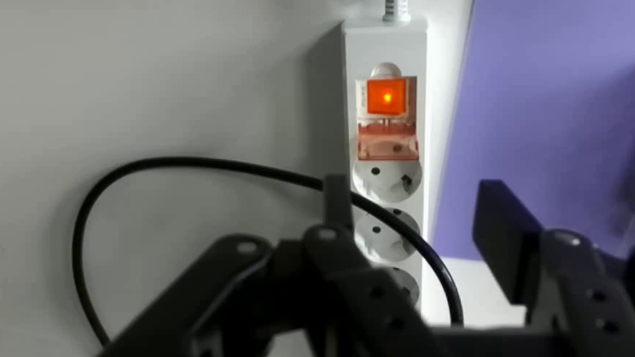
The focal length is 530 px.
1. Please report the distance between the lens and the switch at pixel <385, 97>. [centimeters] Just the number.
29.2
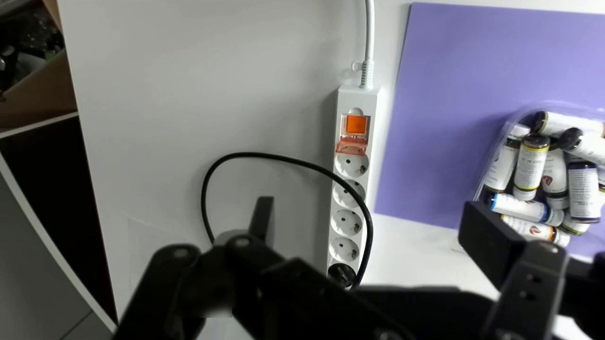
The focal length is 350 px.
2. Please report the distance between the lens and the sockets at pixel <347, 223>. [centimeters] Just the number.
46.1
